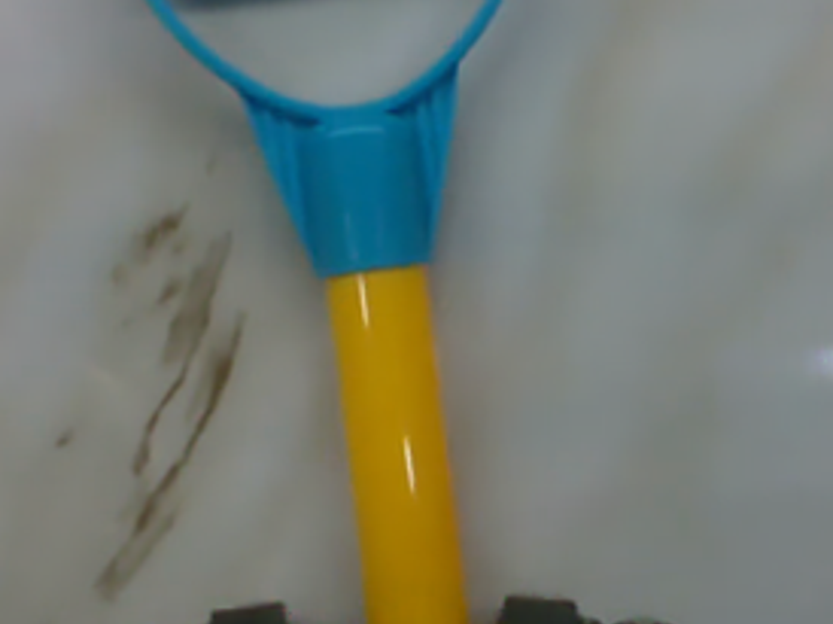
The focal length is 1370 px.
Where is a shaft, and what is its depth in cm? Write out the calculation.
Pixel: (402, 455)
Endpoints: (352, 479), (448, 467)
Apparent size = √((448 − 352)² + (479 − 467)²) = 97 px
Actual size ≈ 1.7 cm
Depth = focal length × actual size ÷ apparent size = 1370 × 1.7 ÷ 97 = 24.0 cm
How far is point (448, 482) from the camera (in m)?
0.25
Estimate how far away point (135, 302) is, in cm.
26.4
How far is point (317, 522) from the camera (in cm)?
26.3
